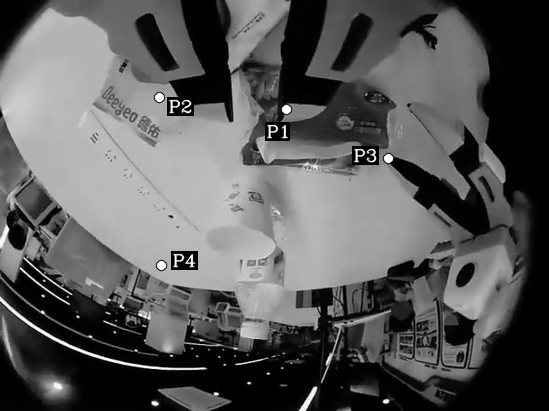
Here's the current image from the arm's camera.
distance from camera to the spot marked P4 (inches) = 23.0
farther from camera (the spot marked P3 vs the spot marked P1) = spot marked P3
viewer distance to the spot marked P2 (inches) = 5.4
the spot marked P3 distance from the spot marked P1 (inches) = 6.5
